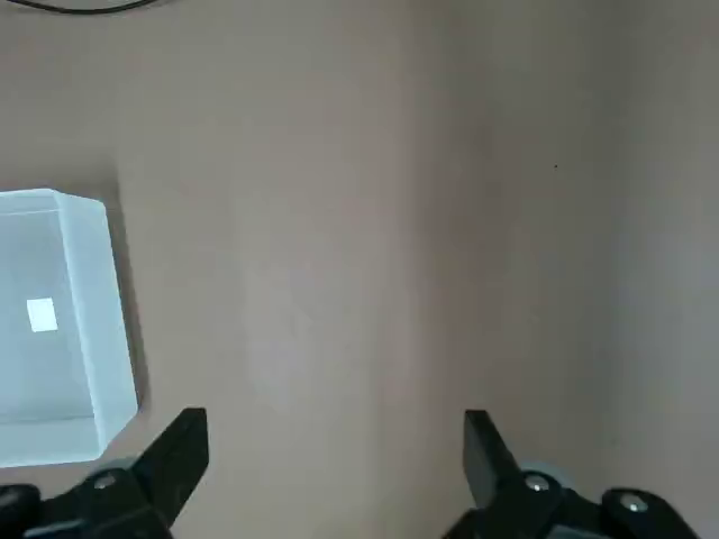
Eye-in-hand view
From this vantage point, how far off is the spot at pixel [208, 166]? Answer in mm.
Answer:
569 mm.
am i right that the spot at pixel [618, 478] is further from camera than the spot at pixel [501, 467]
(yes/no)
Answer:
Yes.
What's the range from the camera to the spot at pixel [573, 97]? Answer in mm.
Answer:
552 mm.
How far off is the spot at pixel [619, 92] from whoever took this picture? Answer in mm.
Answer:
551 mm.
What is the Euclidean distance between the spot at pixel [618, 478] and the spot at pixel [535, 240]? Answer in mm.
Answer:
362 mm.
